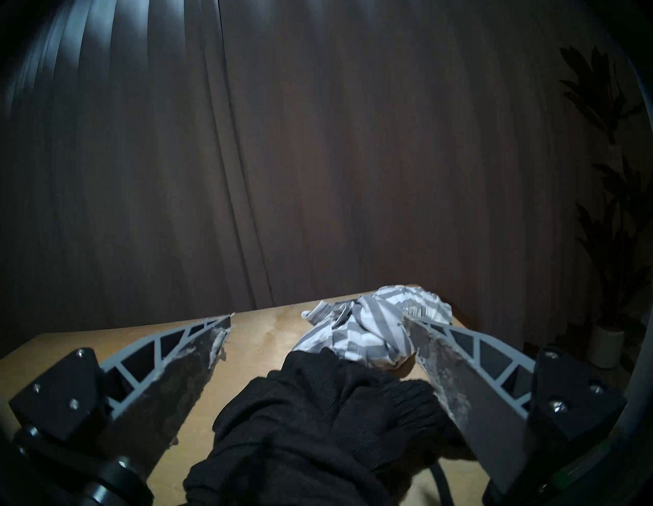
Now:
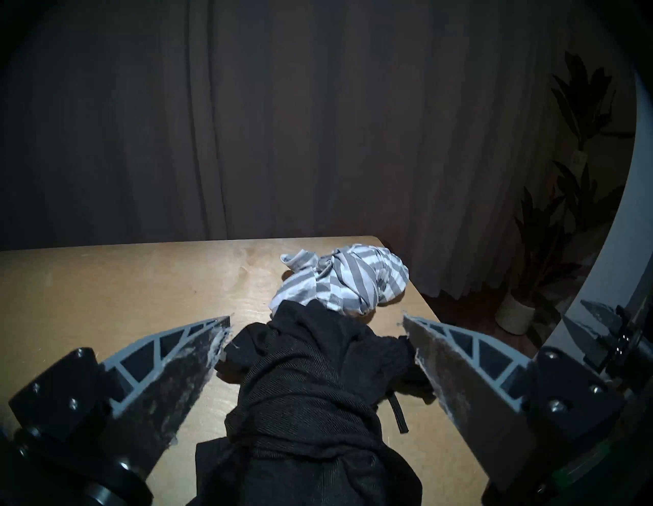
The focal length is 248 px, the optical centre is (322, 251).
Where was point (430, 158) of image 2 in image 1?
[466, 200]
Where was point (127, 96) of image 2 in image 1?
[174, 198]
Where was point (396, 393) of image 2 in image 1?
[441, 460]
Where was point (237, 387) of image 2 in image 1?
hidden
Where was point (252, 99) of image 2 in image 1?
[281, 185]
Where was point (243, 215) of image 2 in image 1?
[288, 291]
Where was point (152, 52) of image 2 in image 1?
[190, 157]
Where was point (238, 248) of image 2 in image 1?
[267, 315]
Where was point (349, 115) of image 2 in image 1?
[372, 180]
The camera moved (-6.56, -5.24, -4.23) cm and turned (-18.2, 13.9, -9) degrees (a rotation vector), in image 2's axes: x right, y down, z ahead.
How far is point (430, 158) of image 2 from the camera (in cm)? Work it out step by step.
Match in image 1: (466, 200)
Lens distortion: too large to triangulate
Depth ≈ 112.3 cm
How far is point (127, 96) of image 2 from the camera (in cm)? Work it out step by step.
Match in image 1: (174, 198)
Lens distortion: too large to triangulate
Depth ≈ 72.8 cm
